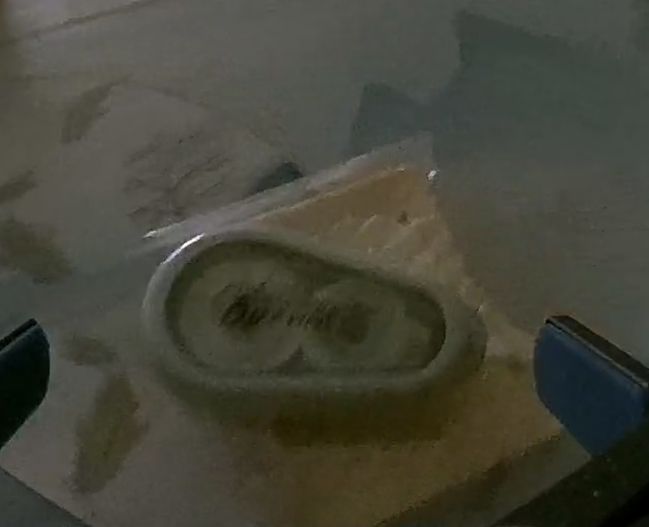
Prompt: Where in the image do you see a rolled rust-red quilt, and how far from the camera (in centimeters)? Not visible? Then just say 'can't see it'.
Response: can't see it

Prompt: Distance of the surface at (63, 361) relative to the surface at (176, 24) (centimeters)? Tell me briefly.
Response: Around 16.3 cm.

Prompt: Kindly provide the distance between the oval case at (296, 324) and the surface at (335, 386). [centimeters] Tell me briefly. Not visible? Then just say 'can't see it'.
Response: About 1.9 cm.

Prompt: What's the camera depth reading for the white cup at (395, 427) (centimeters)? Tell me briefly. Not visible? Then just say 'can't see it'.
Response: can't see it

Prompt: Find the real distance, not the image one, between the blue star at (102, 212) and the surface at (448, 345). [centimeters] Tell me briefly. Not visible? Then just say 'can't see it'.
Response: can't see it

